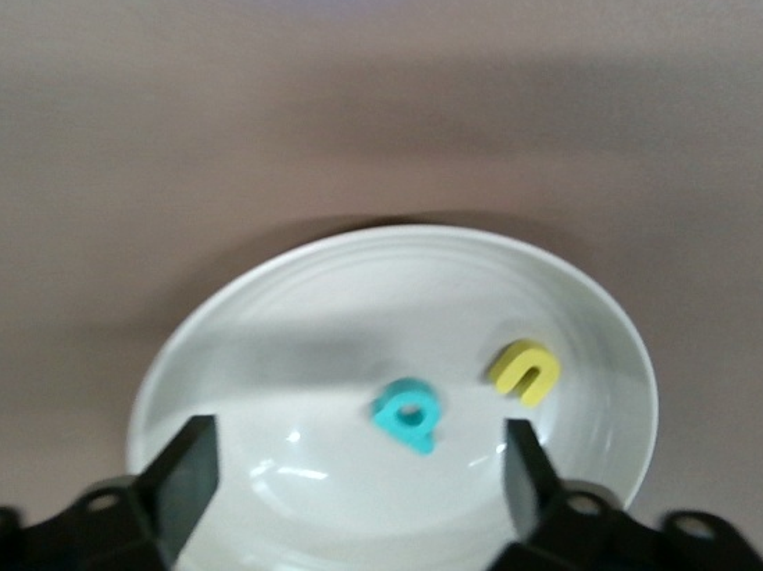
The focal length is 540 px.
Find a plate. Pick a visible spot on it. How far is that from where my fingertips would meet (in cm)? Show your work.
Where the fingertips would meet: at (365, 435), depth ≈ 16.4 cm
Plate: at (291, 352), depth ≈ 20.5 cm
Forward = object depth - fingertip depth = 20.5 - 16.4 = 4.1 cm
Right of the fingertips ≈ -3.1 cm
Down from the fingertips ≈ -1.7 cm
Total distance = √(forward² + right² + down²) = √(4.1² + (-3.1)² + (-1.7)²) = 5.4 cm
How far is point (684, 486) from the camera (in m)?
0.260
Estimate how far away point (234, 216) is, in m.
0.187
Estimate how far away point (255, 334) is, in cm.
19.9
